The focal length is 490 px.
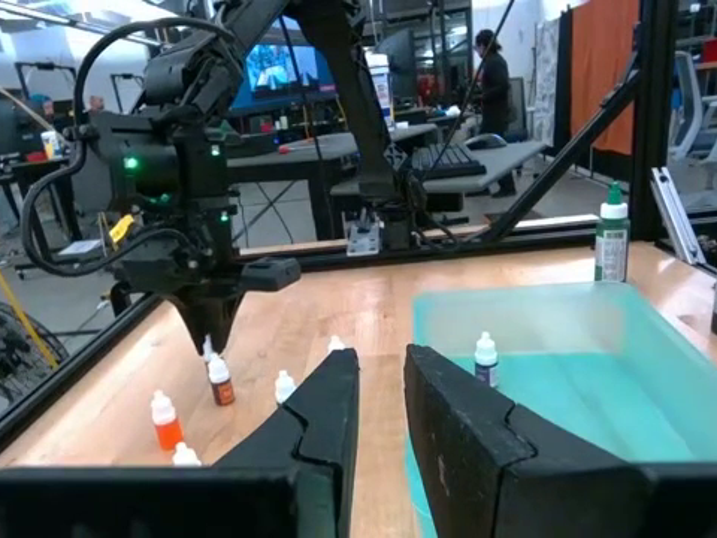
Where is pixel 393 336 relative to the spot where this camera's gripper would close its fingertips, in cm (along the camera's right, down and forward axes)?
(3.3, 5.4, 42.0)

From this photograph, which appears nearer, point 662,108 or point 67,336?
point 662,108

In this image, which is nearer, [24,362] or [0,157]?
[24,362]

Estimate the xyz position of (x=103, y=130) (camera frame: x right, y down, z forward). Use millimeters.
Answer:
(-189, -102, 348)

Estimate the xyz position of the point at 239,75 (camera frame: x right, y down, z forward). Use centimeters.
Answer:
(-10.6, -17.1, 42.4)

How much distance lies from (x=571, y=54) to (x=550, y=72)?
9.81 inches

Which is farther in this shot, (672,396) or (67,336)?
(67,336)

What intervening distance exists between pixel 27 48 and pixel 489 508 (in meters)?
5.386

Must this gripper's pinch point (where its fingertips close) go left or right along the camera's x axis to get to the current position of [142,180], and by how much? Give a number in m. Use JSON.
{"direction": "left", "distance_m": 0.169}

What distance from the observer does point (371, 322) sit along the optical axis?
569 mm

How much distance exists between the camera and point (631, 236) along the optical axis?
731mm

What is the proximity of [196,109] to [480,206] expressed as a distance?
0.745 meters

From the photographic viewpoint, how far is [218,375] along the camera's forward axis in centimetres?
42.8

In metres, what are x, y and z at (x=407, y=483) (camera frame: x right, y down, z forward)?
(0.032, 0.144, 0.324)

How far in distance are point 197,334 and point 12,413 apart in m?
0.184

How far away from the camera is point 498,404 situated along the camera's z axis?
75 mm

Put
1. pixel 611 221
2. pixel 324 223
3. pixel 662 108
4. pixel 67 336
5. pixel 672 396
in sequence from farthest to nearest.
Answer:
pixel 67 336 → pixel 324 223 → pixel 662 108 → pixel 611 221 → pixel 672 396

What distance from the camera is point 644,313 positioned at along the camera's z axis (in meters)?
0.391

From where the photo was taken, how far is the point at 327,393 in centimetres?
7.8

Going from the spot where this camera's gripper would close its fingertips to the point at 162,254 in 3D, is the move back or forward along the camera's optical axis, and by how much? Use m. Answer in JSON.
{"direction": "forward", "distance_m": 0.263}

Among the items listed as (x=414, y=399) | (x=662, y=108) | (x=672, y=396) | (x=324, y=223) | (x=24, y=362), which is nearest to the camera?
(x=414, y=399)

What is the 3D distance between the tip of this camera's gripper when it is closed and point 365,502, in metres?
0.241

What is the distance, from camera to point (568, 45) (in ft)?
13.596

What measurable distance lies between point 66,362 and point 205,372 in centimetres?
16.6

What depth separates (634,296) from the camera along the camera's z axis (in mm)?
411

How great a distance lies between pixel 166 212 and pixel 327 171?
29.86 inches

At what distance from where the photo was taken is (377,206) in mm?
766
